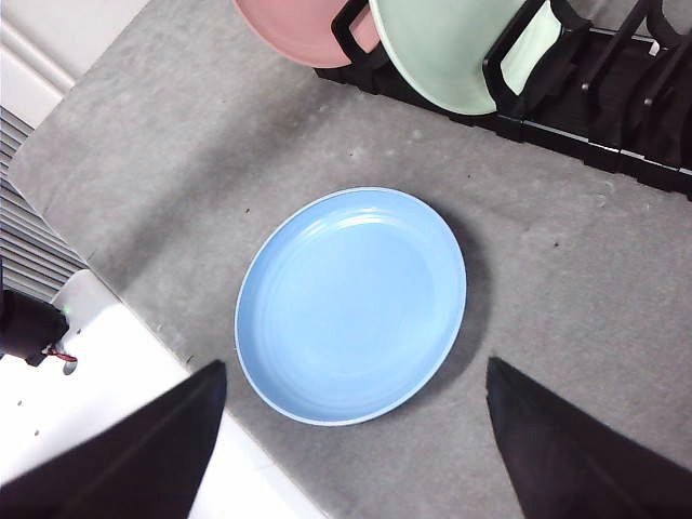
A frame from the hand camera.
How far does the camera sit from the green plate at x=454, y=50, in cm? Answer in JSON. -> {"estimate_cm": 39.4}
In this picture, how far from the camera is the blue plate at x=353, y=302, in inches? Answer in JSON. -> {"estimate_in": 15.7}
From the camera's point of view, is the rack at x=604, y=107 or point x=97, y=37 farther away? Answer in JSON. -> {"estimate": "point x=97, y=37"}
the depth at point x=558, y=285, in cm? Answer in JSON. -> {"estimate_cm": 34.8}
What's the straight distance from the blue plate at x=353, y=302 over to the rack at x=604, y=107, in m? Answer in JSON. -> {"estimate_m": 0.239}
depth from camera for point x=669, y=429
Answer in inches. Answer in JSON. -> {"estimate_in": 11.3}
